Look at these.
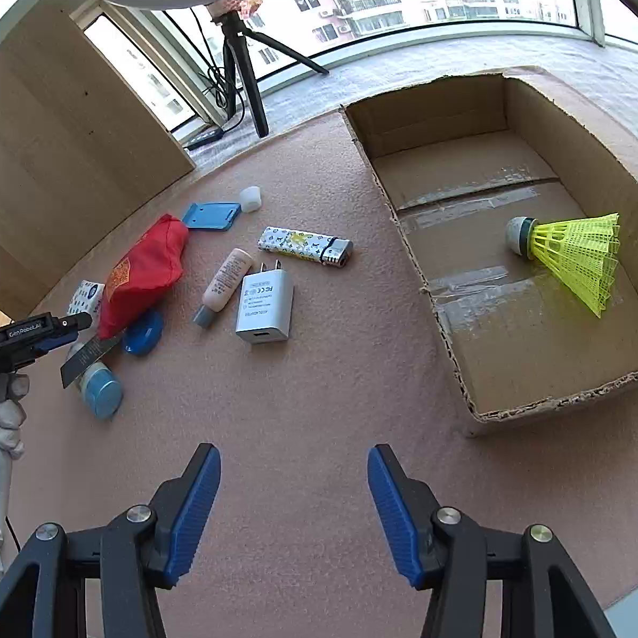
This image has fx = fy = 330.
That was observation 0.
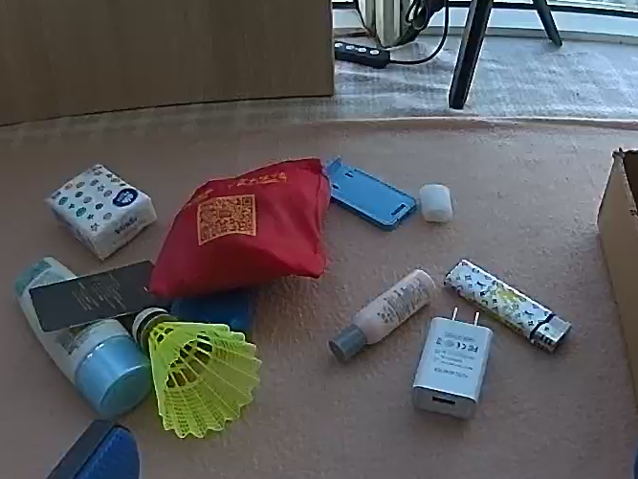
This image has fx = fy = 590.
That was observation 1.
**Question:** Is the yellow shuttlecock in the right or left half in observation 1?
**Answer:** Left

